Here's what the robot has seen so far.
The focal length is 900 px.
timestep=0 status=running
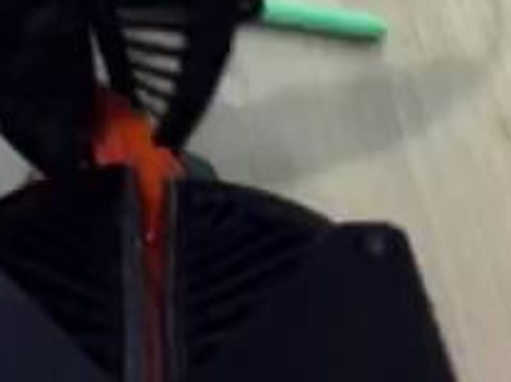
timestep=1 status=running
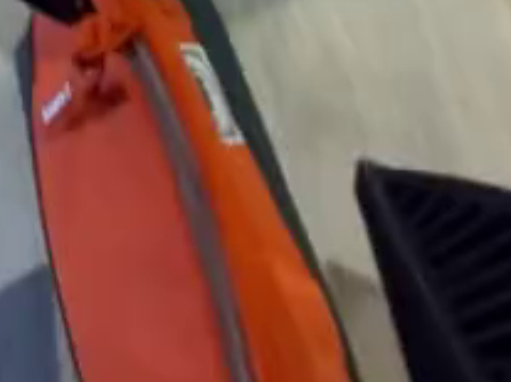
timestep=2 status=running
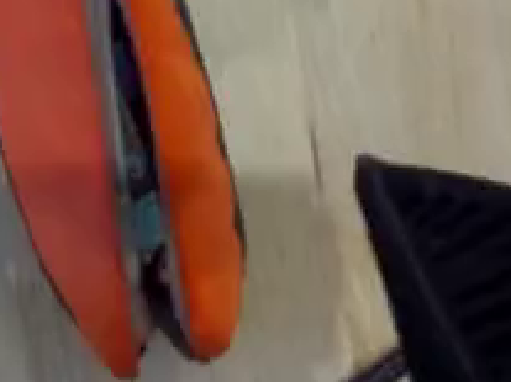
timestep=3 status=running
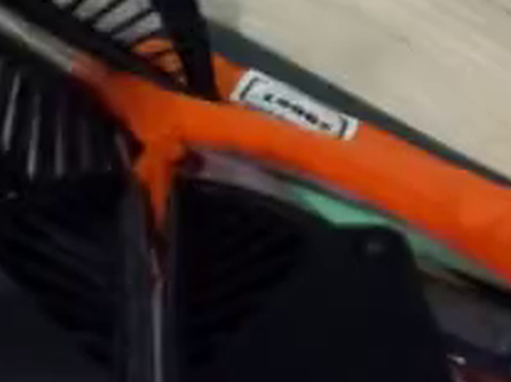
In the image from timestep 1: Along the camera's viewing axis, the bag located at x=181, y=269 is 23.6cm out.
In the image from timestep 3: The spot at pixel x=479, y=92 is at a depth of 31.8cm.
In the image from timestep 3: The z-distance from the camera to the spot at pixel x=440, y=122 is 31.8cm.
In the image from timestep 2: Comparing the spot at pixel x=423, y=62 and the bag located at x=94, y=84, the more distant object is the spot at pixel x=423, y=62.
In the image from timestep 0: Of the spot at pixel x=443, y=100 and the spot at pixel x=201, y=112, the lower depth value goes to the spot at pixel x=201, y=112.
